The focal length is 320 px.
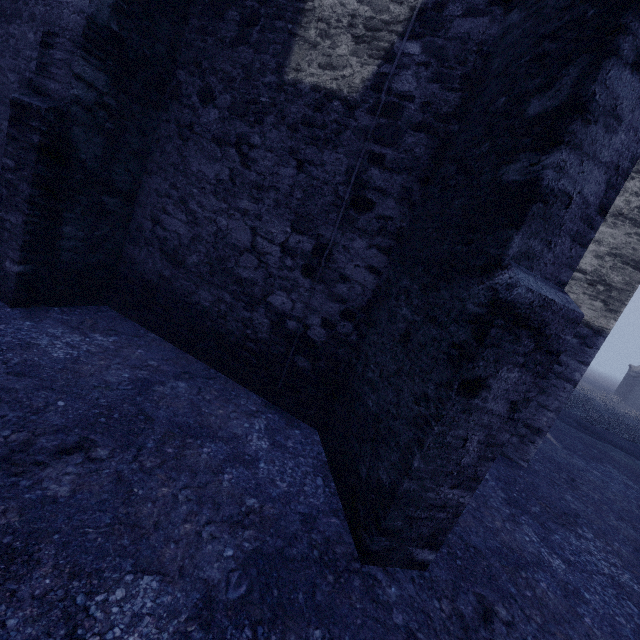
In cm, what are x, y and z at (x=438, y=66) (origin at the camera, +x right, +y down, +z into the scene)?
(119, -256, 323)

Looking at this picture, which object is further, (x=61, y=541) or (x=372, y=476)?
(x=372, y=476)

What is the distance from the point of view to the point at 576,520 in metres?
4.37

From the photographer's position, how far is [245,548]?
2.17 m

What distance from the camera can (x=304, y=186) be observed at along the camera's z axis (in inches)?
149

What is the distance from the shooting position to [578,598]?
9.72 ft

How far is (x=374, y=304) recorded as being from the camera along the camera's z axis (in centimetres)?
358

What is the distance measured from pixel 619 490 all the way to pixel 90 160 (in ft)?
33.9

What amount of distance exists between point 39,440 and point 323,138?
12.6ft

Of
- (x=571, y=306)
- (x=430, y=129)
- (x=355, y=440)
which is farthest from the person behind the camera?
(x=430, y=129)

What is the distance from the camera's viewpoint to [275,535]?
2.35 meters

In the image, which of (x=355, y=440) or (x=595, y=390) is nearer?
(x=355, y=440)

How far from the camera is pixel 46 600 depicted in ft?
5.04

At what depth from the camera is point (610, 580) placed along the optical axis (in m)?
3.41

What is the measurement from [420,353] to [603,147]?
1714 mm

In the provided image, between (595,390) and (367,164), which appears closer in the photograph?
(367,164)

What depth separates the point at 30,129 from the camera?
3438mm

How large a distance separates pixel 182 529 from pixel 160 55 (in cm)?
527

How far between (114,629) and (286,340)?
2.80 meters

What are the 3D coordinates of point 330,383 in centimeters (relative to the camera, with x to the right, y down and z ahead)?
(13, 76, 383)

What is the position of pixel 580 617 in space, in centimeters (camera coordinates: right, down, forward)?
(224, 256, 276)

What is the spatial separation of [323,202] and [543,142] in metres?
2.19

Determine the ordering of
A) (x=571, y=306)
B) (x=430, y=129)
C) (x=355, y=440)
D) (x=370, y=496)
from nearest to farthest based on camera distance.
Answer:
1. (x=571, y=306)
2. (x=370, y=496)
3. (x=355, y=440)
4. (x=430, y=129)
